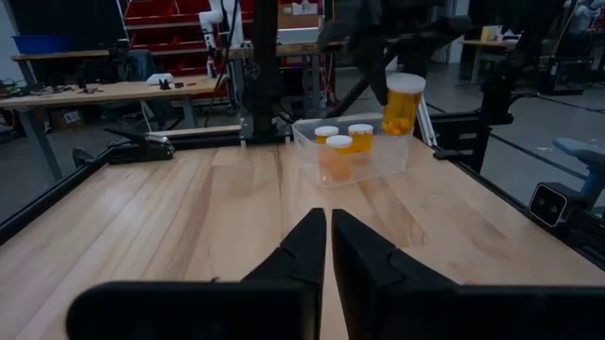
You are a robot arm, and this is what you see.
[request] In this picture, how far from the camera is the point at <573, 181>? Use feet. Round it.
[reply] approximately 7 ft
[request] Which is nearer in depth, the point at <159, 31> or the point at <35, 317>?
[reply] the point at <35, 317>
[request] Tell me how far into the scene the point at <70, 98> sits, measured from the camera. Use feet. Round it.
[reply] approximately 7 ft
[request] Depth check: is the bottle at <405, 104> in front of the point at <64, 126> from the camera's point of view? Yes or no?
[reply] yes
[request] Is the point at <558, 205> out past 0.7 ft from the camera? Yes or no?
[reply] yes
[request] Would the point at <39, 140> be more than 20 ft from the camera in this shot? Yes or no?
[reply] no
